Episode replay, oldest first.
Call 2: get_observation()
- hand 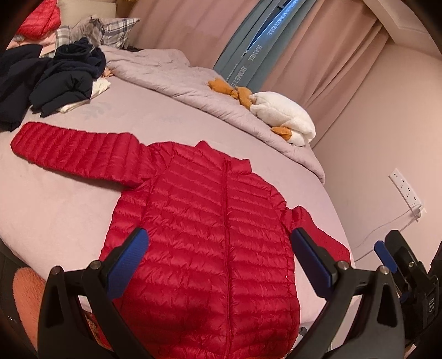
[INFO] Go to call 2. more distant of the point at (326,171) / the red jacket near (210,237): the point at (326,171)
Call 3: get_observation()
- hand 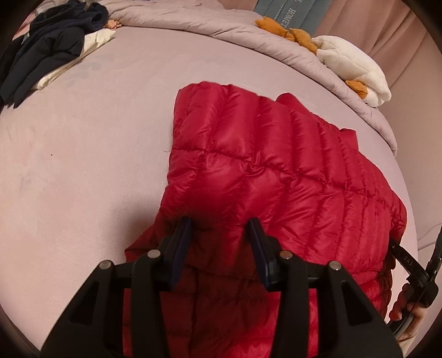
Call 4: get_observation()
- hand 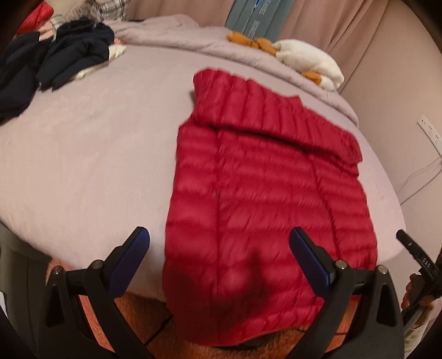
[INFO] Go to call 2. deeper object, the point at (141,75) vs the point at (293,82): the point at (293,82)
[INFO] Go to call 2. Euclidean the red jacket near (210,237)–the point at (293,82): 157 cm
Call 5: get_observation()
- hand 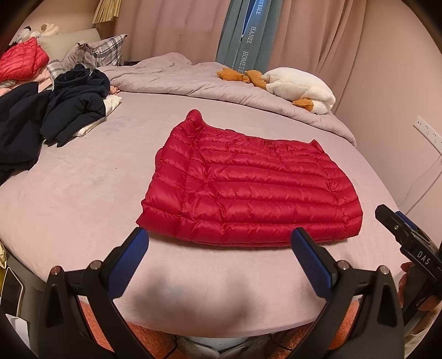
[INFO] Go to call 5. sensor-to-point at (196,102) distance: 70 cm
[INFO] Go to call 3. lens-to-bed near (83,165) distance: 13 cm
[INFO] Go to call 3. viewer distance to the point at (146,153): 16 cm
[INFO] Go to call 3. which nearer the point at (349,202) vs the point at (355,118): the point at (349,202)
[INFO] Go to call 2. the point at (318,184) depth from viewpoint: 90 cm
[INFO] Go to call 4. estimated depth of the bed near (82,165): 16 cm
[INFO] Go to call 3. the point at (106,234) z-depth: 11 cm
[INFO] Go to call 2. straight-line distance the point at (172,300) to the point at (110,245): 13 cm
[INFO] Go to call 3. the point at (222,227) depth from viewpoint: 10 cm
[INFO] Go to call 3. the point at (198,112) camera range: 11 cm
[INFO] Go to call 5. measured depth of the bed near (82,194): 26 cm
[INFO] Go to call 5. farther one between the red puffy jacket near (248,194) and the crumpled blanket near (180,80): the crumpled blanket
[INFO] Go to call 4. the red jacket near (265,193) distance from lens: 22 cm
